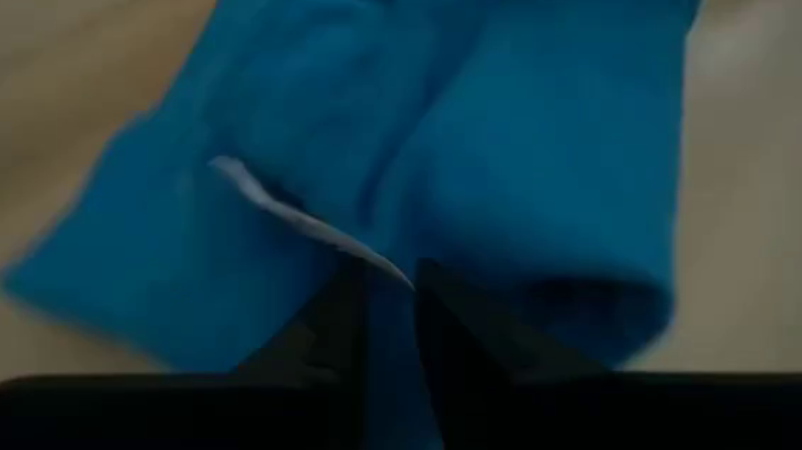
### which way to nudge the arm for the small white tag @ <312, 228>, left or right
left

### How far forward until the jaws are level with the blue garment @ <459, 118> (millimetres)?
53

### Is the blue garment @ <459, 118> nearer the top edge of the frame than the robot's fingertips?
yes

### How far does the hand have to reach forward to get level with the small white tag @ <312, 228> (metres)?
0.02

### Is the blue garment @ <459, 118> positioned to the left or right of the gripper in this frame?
right

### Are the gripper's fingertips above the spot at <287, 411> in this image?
yes

